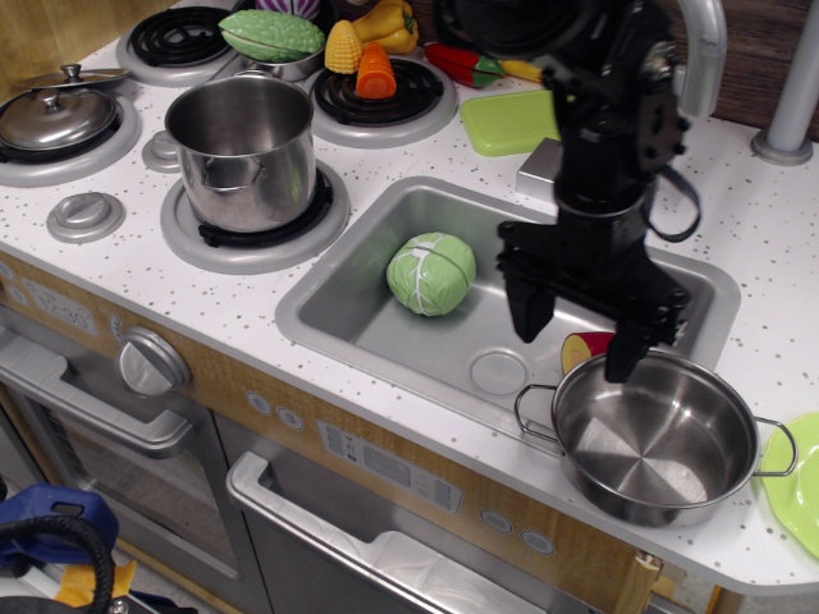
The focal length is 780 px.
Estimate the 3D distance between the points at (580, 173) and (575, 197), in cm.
1.2
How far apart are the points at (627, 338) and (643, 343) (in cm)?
0.8
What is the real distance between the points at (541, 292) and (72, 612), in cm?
27.0
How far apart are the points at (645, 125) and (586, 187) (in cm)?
4.3
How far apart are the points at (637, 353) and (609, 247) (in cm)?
6.0
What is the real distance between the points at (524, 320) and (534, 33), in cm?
21.4
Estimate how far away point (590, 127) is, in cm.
32.3
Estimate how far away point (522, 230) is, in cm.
40.1
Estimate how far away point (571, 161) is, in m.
0.337
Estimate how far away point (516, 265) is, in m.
0.404
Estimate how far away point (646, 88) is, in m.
0.290
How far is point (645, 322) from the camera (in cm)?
37.0
